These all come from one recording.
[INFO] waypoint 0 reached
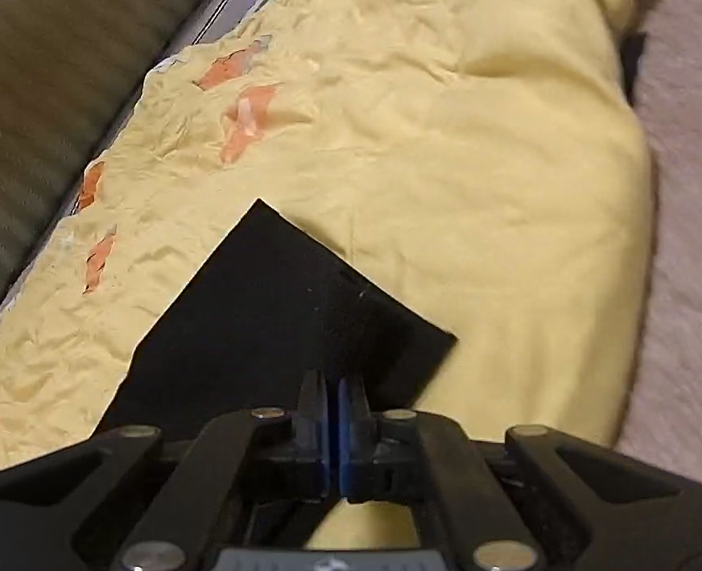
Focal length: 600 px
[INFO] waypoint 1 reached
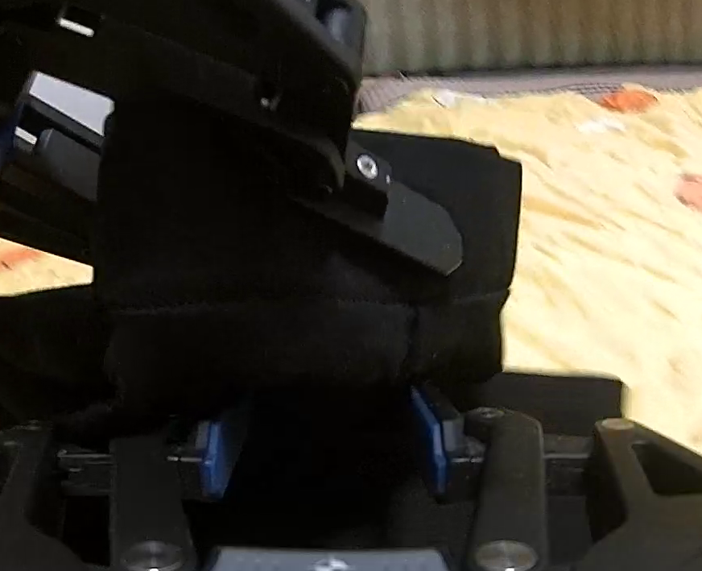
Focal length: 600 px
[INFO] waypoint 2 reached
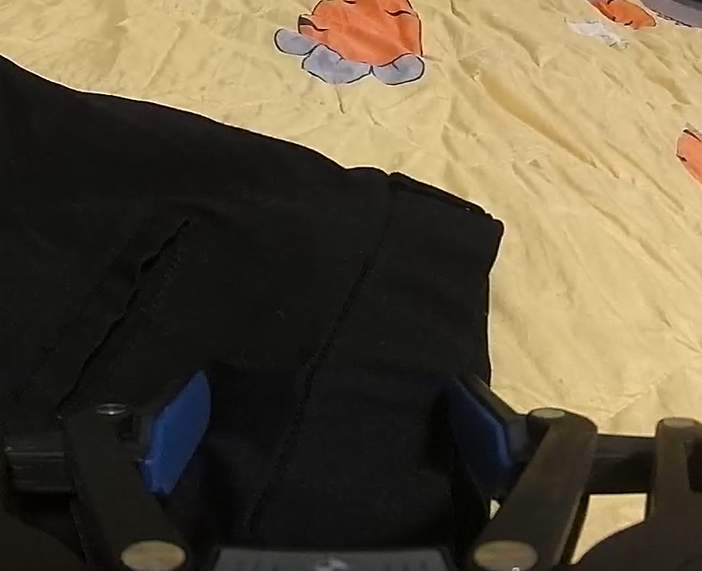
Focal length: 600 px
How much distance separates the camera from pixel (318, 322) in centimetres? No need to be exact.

Roughly 17 centimeters from the viewpoint.

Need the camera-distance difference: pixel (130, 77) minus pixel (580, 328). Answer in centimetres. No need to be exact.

Pixel (130, 77) is 8 centimeters farther back.

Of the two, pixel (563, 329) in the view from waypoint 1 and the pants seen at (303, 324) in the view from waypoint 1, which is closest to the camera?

The pants seen at (303, 324) in the view from waypoint 1 sits closer.

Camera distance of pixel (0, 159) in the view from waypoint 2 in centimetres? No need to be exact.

I'd estimate 21 centimeters.

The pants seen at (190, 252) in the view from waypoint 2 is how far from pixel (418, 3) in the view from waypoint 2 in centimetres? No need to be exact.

I'd say 39 centimeters.

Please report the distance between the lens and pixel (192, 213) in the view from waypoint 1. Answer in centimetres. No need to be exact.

Its depth is about 12 centimeters.

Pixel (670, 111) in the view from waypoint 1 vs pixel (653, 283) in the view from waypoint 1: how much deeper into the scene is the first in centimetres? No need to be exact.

About 40 centimeters.

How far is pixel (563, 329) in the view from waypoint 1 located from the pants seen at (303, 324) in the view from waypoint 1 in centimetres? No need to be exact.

I get 20 centimeters.

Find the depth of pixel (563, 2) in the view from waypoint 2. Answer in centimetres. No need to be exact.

Its depth is about 60 centimeters.

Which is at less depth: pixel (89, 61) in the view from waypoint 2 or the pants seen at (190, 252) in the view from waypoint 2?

Pretty sure it's the pants seen at (190, 252) in the view from waypoint 2.

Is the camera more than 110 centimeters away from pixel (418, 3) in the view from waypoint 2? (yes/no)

No

